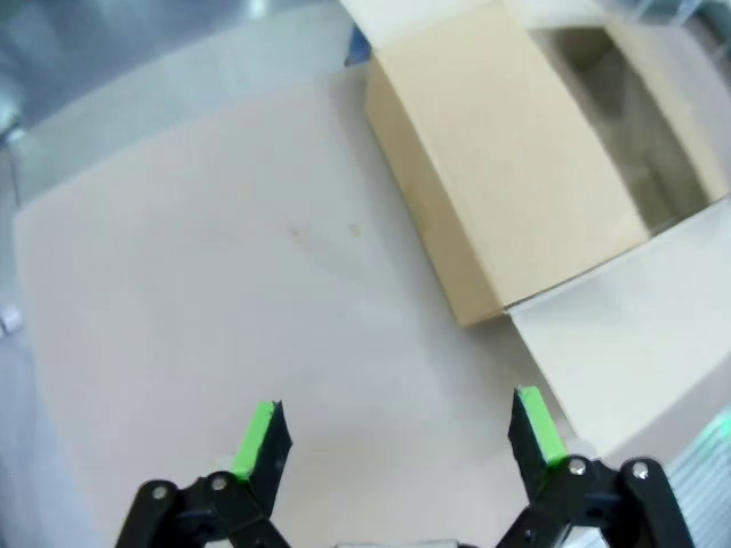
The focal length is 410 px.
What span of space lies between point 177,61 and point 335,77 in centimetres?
129.7

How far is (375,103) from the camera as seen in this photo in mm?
382

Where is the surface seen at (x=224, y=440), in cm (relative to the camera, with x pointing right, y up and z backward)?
(-12.9, -14.6, -34.4)

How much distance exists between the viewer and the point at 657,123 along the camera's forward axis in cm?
40.7

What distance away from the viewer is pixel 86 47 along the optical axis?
1293mm

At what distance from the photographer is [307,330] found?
0.373 metres

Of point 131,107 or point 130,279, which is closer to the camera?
point 130,279

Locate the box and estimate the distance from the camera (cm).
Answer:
(513, 171), 28.6 cm

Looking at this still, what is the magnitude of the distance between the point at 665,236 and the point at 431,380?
0.264m

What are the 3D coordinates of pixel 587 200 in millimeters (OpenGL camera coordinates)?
(161, 58, -267)

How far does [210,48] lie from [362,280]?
1443 millimetres

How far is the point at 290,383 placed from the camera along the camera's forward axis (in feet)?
1.186

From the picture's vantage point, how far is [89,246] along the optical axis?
369 mm

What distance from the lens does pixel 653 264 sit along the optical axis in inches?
12.07

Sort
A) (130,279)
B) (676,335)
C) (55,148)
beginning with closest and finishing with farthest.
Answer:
1. (676,335)
2. (130,279)
3. (55,148)

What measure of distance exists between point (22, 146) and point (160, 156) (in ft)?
5.125

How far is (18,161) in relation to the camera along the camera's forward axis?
1237 millimetres

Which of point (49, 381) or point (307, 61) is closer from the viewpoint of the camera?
point (49, 381)
